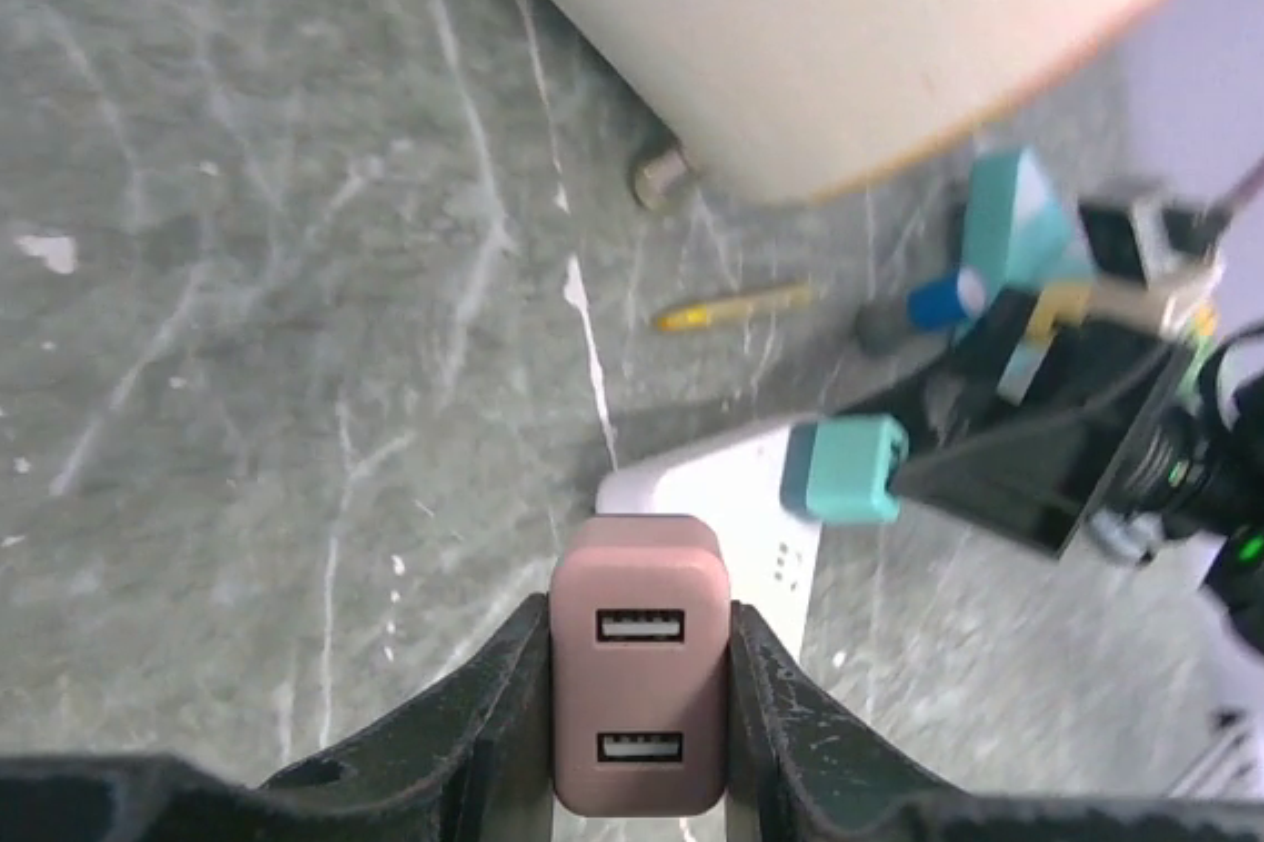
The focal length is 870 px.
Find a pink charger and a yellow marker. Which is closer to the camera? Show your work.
Pink charger: at (640, 600), depth ≈ 12.0 cm
Yellow marker: at (720, 312), depth ≈ 39.9 cm
Depths: 12.0 < 39.9
Answer: pink charger
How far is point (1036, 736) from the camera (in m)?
0.575
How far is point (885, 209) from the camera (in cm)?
50.3
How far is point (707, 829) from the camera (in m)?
0.387
